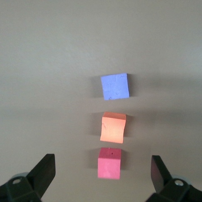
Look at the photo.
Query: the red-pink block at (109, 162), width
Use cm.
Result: About 6.0cm across.
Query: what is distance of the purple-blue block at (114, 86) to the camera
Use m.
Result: I'd estimate 0.389m.
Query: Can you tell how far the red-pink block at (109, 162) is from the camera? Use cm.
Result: Somewhere near 43.1cm.
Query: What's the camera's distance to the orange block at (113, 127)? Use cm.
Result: The depth is 41.0cm.
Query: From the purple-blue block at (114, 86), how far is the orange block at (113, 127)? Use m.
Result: Straight line: 0.104m.
